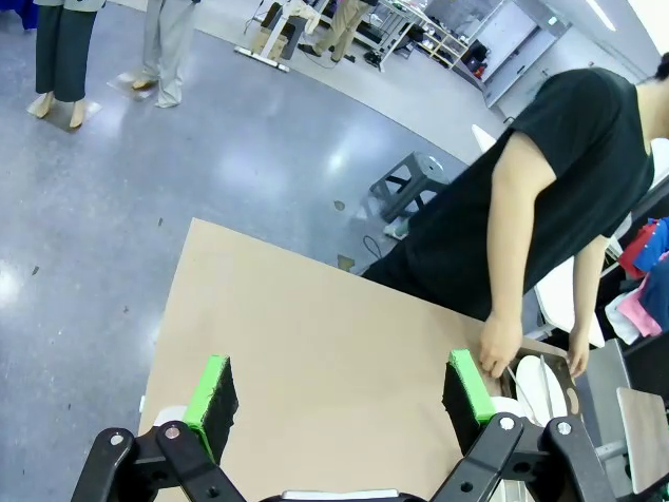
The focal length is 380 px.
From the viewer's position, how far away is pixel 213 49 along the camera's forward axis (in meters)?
2.51

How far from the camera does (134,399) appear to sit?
106.5cm

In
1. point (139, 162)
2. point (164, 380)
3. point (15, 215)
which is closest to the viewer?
point (164, 380)

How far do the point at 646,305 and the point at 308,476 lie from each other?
1908 mm

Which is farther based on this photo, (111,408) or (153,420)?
(111,408)

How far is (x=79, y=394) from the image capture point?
0.97 meters

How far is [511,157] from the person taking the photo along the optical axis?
627mm

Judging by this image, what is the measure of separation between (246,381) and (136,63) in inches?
91.21

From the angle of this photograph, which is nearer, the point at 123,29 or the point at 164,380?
the point at 164,380

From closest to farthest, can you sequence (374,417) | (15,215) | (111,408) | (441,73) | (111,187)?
(374,417) < (111,408) < (15,215) < (111,187) < (441,73)

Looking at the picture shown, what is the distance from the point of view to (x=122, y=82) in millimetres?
1841

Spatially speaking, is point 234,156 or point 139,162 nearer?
point 139,162

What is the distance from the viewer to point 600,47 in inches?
163.68

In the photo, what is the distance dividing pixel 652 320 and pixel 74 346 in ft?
8.44

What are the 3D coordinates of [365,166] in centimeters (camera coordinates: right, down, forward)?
(21.6, -59.0, 260.9)

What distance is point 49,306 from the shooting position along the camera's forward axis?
1.06m

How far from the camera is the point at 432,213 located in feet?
2.93

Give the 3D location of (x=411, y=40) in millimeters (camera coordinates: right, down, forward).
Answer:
(1159, -3195, 5132)

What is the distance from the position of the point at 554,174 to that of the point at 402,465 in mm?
568

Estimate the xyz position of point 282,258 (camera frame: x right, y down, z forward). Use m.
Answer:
(-0.092, 0.014, 0.669)

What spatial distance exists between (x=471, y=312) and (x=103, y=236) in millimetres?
1329

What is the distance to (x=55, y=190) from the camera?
129.2cm

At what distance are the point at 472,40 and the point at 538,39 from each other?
3.860 ft
